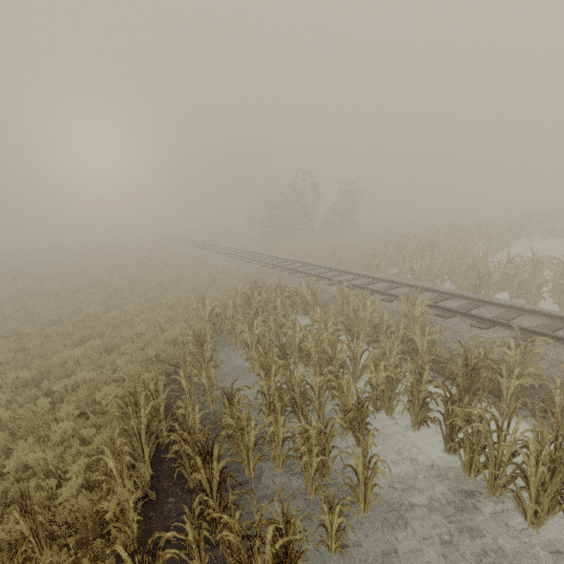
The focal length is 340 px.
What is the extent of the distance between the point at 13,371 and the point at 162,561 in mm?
10420

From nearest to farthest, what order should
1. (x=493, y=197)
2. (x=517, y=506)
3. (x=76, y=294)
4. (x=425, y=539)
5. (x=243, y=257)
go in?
1. (x=425, y=539)
2. (x=517, y=506)
3. (x=76, y=294)
4. (x=243, y=257)
5. (x=493, y=197)

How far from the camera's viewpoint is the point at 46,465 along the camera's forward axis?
252 inches

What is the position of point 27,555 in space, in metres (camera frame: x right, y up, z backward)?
(-3.63, -3.90, -4.39)

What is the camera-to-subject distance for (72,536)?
519 cm

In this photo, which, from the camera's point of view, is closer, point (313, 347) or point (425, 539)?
point (425, 539)

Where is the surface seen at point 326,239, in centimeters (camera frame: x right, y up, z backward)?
(423, 401, -3332)

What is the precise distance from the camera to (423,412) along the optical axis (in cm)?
720

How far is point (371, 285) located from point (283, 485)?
1142cm

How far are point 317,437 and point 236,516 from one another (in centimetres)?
194

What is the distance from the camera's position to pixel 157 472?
21.2 feet

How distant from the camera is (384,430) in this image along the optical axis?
7436mm

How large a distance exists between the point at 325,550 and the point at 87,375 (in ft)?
26.3

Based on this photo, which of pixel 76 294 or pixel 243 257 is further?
pixel 243 257

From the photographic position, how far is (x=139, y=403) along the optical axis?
6.51 m

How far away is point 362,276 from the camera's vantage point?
56.9ft

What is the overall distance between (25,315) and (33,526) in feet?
50.7

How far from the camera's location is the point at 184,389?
7786mm

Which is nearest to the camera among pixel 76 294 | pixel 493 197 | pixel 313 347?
pixel 313 347

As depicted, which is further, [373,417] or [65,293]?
[65,293]

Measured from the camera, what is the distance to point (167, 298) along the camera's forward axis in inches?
666

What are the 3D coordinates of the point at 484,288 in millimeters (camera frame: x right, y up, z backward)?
(8454, -305, -14556)
